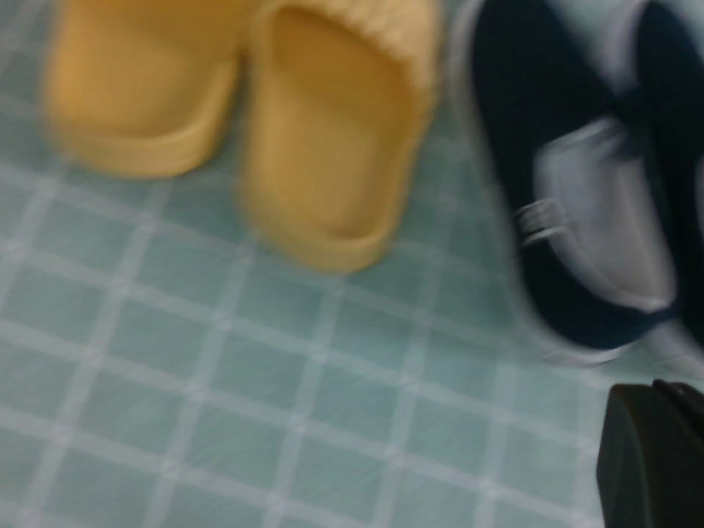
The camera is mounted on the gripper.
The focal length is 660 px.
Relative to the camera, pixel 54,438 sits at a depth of 29.8 cm.
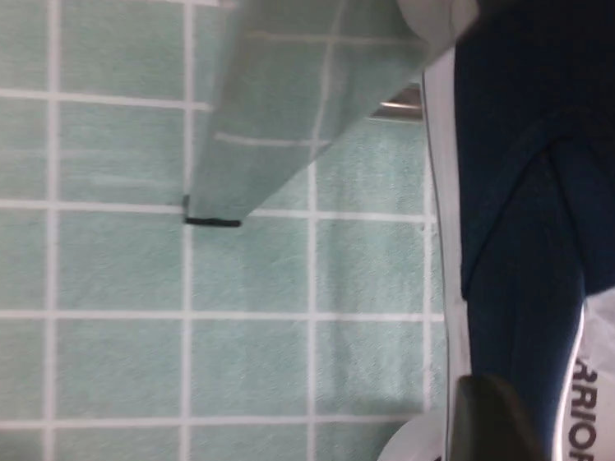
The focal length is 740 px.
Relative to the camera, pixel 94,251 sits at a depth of 27.2 cm.
